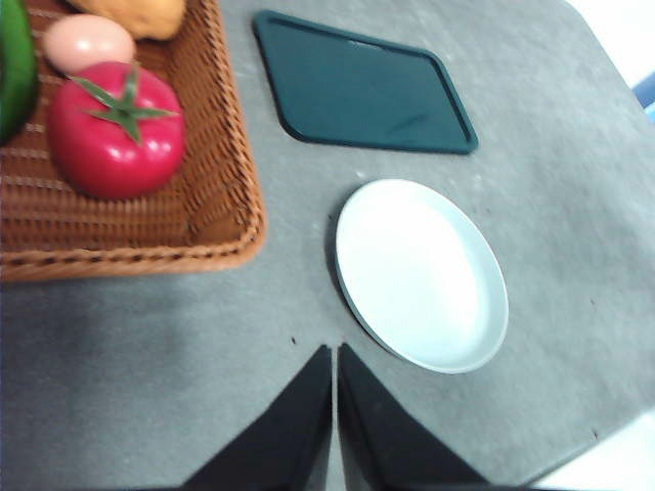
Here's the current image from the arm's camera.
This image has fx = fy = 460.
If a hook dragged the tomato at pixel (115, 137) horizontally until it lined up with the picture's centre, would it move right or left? right
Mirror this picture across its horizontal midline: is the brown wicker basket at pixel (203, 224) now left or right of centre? left
